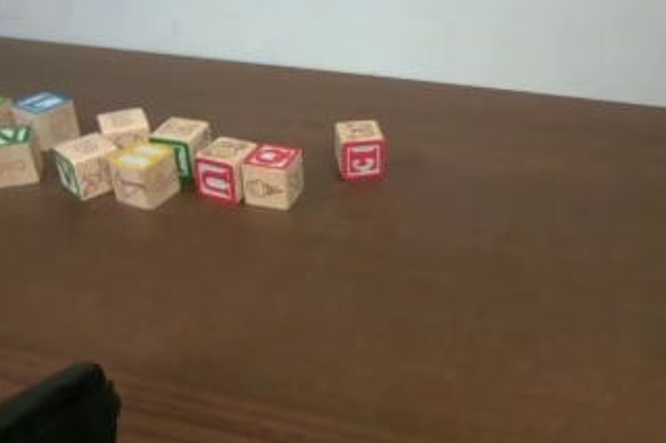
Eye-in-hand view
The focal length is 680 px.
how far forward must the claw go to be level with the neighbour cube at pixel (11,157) 32.3 cm
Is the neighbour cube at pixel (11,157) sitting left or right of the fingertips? left
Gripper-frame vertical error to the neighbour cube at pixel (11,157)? down by 11.2 cm
